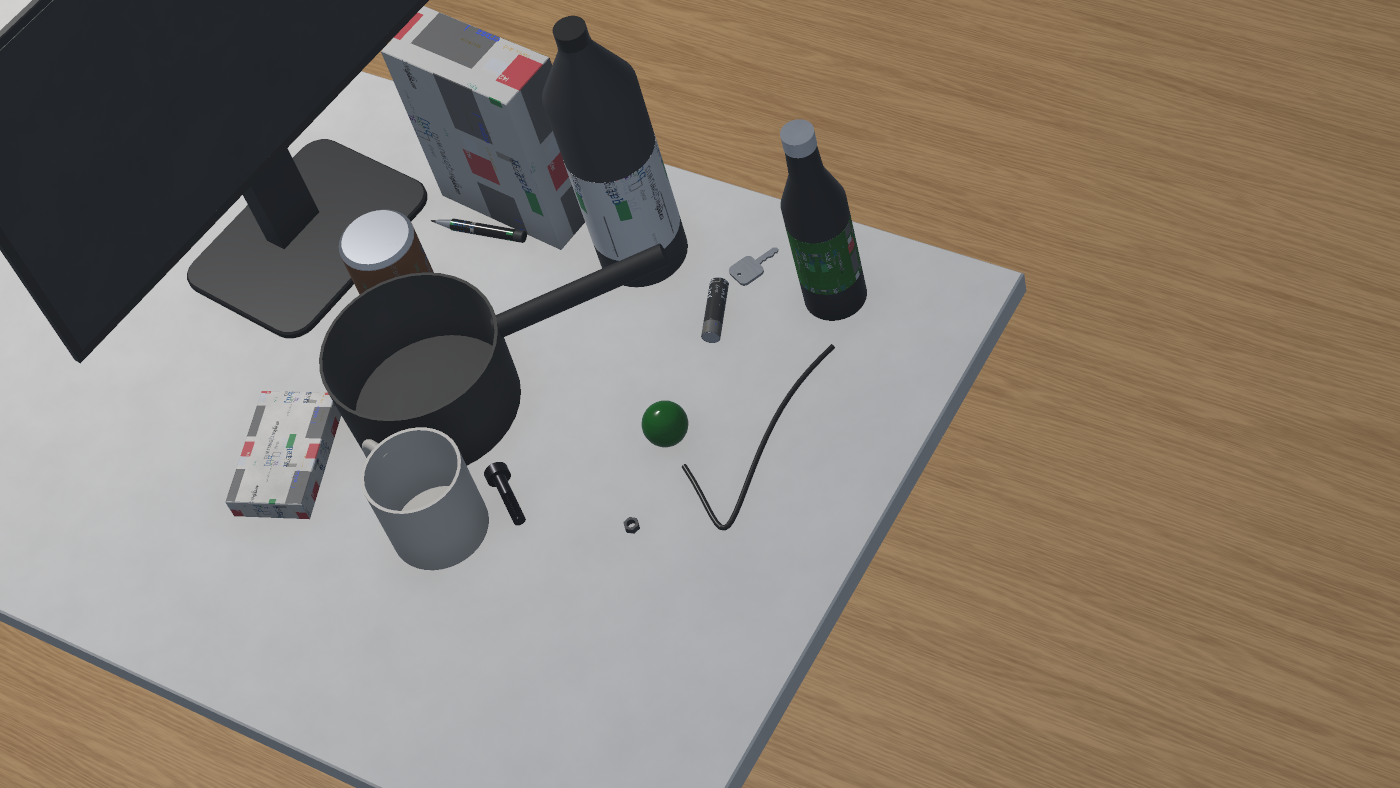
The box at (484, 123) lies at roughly 7.3 ft from the camera.
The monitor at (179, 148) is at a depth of 7.2 ft.
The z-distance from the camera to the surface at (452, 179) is 7.7 ft.
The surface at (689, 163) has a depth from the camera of 10.6 ft.
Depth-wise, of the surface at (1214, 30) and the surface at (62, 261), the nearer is the surface at (62, 261).
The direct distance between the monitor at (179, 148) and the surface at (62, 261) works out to 0.5 ft.
